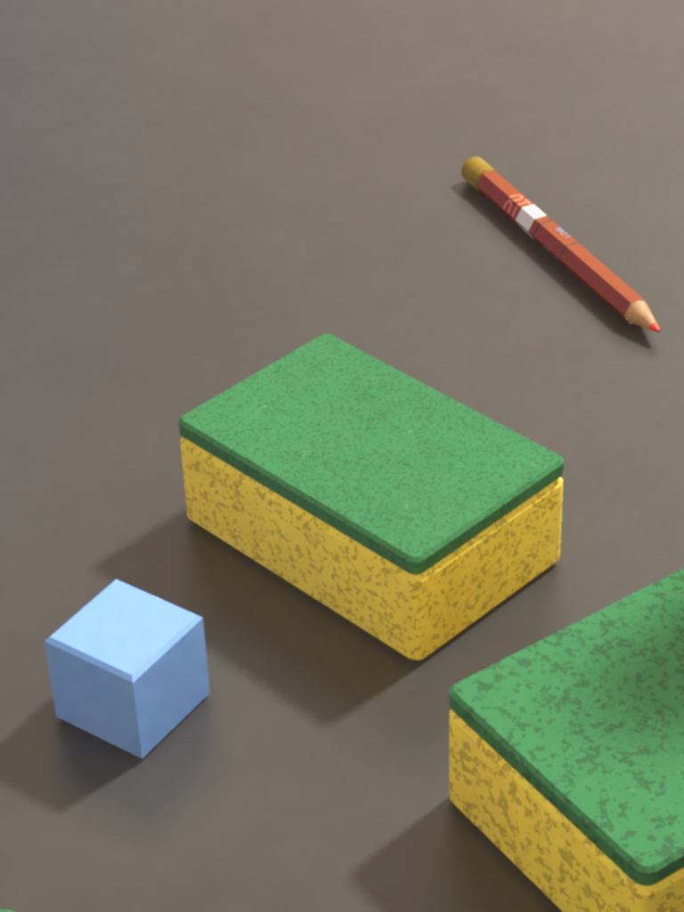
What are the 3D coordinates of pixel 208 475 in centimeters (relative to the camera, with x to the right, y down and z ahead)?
(-3.7, 0.5, 58.2)

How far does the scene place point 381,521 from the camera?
542 mm

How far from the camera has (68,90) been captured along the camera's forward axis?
82.2 cm

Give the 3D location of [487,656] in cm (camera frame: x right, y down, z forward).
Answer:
(3.9, 5.3, 55.4)

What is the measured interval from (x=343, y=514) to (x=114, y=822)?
9.9 cm

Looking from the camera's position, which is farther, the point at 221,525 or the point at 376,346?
the point at 376,346

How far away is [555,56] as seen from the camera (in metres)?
0.83

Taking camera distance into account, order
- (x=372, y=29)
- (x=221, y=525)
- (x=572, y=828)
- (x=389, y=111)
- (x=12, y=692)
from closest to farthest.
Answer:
(x=572, y=828)
(x=12, y=692)
(x=221, y=525)
(x=389, y=111)
(x=372, y=29)

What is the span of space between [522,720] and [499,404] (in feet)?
0.59

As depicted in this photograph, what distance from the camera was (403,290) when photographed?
27.49 inches

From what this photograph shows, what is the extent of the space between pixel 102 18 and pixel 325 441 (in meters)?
0.36

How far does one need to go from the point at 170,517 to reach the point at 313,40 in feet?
1.02

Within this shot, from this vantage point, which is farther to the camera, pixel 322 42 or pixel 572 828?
pixel 322 42

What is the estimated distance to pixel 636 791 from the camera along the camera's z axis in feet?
1.52

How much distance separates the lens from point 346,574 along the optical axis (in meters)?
0.56

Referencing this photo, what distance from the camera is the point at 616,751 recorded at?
47.2 cm

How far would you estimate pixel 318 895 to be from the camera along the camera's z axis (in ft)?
1.61
